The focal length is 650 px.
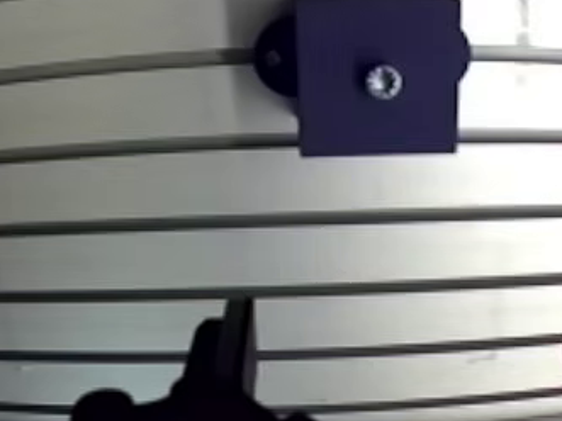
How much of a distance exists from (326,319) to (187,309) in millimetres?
91

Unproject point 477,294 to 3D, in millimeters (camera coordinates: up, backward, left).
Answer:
(-55, -414, -130)

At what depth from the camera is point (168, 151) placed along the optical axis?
37.8 centimetres

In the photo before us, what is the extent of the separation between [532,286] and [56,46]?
13.23 inches

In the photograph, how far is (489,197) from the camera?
1.265ft

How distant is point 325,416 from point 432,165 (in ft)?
0.66

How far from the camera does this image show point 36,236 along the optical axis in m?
0.40

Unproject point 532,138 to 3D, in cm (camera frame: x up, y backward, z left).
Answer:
(4.5, -37.4, -15.2)

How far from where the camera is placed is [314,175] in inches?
15.06

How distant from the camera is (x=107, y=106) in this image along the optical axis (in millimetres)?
366

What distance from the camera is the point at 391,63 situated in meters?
0.29

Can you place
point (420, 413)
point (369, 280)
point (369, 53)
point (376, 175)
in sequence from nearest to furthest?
point (369, 53) < point (376, 175) < point (369, 280) < point (420, 413)

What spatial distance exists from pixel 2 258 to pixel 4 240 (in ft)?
0.05

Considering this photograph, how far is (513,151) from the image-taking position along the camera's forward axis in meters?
0.37

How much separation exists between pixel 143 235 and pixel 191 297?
5.4cm

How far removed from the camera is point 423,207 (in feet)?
1.28

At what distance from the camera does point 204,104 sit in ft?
1.20

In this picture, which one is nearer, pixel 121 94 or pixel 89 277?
pixel 121 94

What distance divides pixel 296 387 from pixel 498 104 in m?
0.23

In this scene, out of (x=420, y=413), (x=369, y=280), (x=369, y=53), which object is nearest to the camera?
(x=369, y=53)

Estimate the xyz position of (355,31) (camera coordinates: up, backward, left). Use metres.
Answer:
(0.079, -0.280, -0.033)

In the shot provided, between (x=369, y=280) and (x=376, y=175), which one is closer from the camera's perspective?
(x=376, y=175)

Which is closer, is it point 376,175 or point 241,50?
point 241,50
